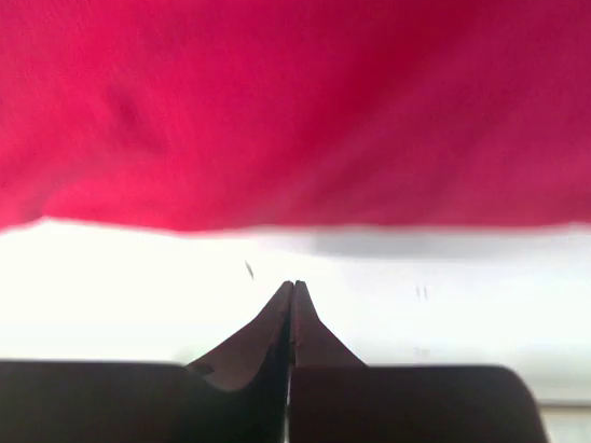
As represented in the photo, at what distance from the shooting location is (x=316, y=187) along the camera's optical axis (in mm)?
139

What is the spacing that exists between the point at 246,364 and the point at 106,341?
0.702 ft

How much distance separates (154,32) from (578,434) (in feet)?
1.313

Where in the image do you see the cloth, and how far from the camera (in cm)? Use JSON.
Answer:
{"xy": [310, 95], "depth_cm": 11.3}

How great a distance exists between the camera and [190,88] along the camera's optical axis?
11.2 centimetres

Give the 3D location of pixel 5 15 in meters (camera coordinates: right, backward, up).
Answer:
(-0.066, -0.099, 0.047)

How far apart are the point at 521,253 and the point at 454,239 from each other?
0.029 meters

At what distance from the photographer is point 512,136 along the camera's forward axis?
116 mm

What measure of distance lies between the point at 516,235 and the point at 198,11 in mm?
130

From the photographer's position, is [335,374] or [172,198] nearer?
[335,374]

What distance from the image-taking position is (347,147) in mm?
125

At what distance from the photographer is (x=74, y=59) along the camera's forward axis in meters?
0.107

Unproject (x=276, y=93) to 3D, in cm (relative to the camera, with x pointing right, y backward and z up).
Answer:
(-0.5, -11.3, 3.4)

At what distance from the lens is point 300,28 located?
0.099 meters

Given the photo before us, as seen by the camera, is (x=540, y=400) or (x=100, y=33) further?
(x=540, y=400)

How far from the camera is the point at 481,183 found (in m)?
0.132

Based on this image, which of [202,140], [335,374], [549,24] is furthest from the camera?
[202,140]

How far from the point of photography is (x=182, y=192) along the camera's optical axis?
0.142 m
